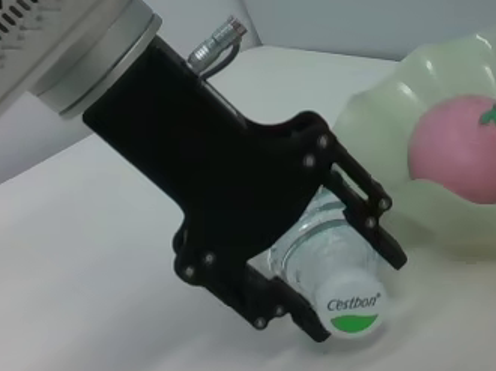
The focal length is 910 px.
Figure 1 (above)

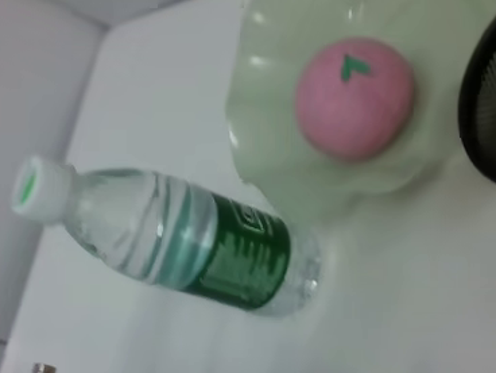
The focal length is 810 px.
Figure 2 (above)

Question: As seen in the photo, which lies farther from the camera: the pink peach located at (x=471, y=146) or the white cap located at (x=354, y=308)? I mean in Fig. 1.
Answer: the pink peach

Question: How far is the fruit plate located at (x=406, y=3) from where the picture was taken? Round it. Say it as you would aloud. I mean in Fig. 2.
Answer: nineteen inches

